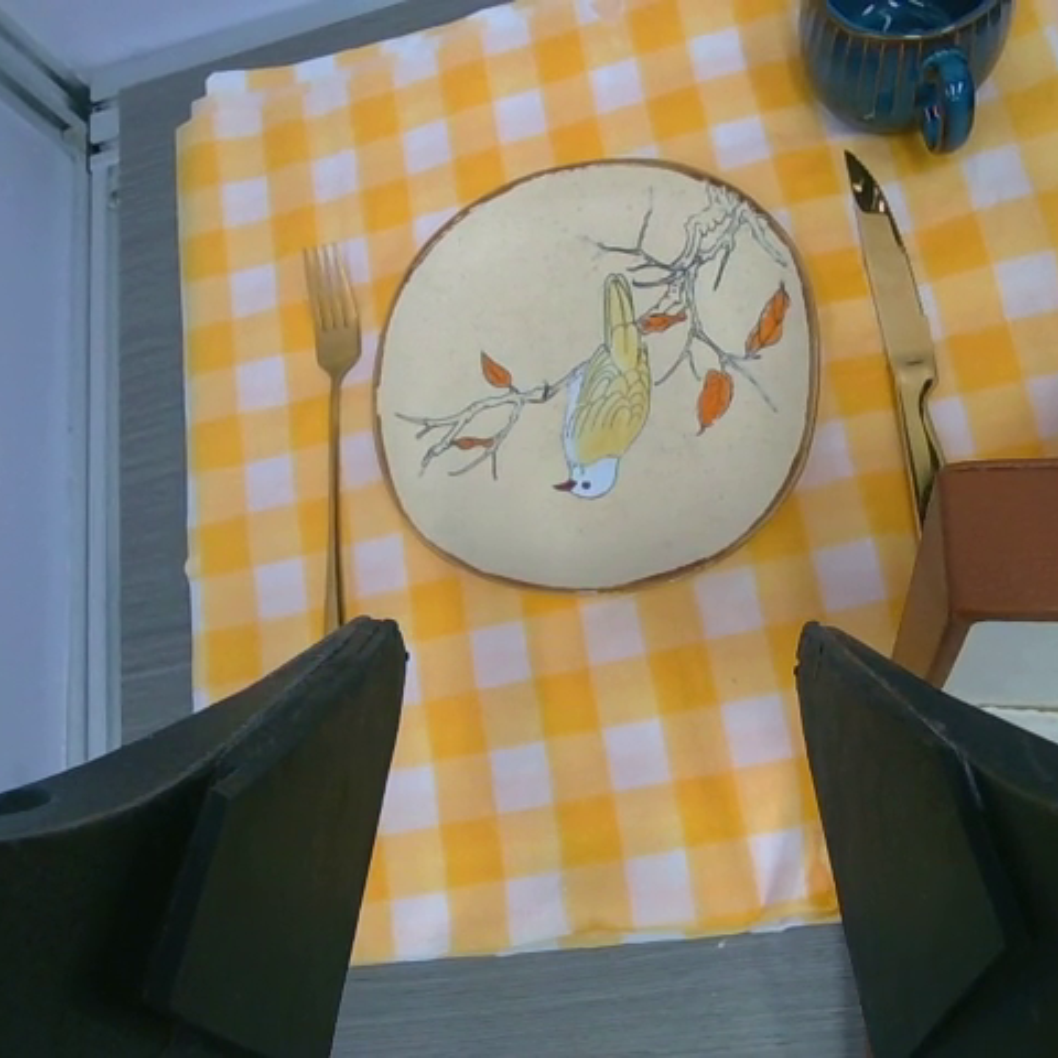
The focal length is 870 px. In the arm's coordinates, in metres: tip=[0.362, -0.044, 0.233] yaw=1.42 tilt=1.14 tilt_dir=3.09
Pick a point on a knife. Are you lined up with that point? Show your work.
Knife: pixel (907, 336)
Where the gripper would land if lowered straight down: (714, 708)
Offset right in the image ≈ 0.086 m
Offset up in the image ≈ 0.153 m
Image right, in the arm's axes = (cos(yaw), sin(yaw)) = (cos(1.42), sin(1.42)) = (0.150, 0.989)
Image up, in the arm's axes = (-sin(yaw), cos(yaw)) = (-0.989, 0.150)
Move = offset right × image right + offset up × image up = 0.086 × (0.150, 0.989) + 0.153 × (-0.989, 0.150) = (-0.138, 0.108) m
Target = tip + move = (0.362, -0.044) + (-0.138, 0.108) = (0.224, 0.064) m
Length of the move = √((-0.138)² + 0.108²) = 0.175 m
Lined up (within 0.02 m)? 0.175 ≥ 0.02, so no
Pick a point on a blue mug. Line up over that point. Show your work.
Blue mug: pixel (891, 65)
Where the gripper would land if lowered straight down: (714, 708)
Offset right in the image ≈ 0.083 m
Offset up in the image ≈ 0.246 m
Image right, in the arm's axes = (cos(yaw), sin(yaw)) = (cos(1.42), sin(1.42)) = (0.150, 0.989)
Image up, in the arm's axes = (-sin(yaw), cos(yaw)) = (-0.989, 0.150)
Move = offset right × image right + offset up × image up = 0.083 × (0.150, 0.989) + 0.246 × (-0.989, 0.150) = (-0.231, 0.119) m
Target = tip + move = (0.362, -0.044) + (-0.231, 0.119) = (0.131, 0.075) m
Length of the move = √((-0.231)² + 0.119²) = 0.260 m
Lined up already (within 0.02 m)? 0.260 ≥ 0.02, so no
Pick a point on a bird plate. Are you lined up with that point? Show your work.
Bird plate: pixel (598, 364)
Where the gripper would land if lowered straight down: (714, 708)
Offset right in the image ≈ -0.046 m
Offset up in the image ≈ 0.149 m
Image right, in the arm's axes = (cos(yaw), sin(yaw)) = (cos(1.42), sin(1.42)) = (0.150, 0.989)
Image up, in the arm's axes = (-sin(yaw), cos(yaw)) = (-0.989, 0.150)
Move = offset right × image right + offset up × image up = -0.046 × (0.150, 0.989) + 0.149 × (-0.989, 0.150) = (-0.154, -0.023) m
Target = tip + move = (0.362, -0.044) + (-0.154, -0.023) = (0.208, -0.067) m
Length of the move = √((-0.154)² + (-0.023)²) = 0.156 m
Lined up (within 0.02 m)? 0.156 ≥ 0.02, so no
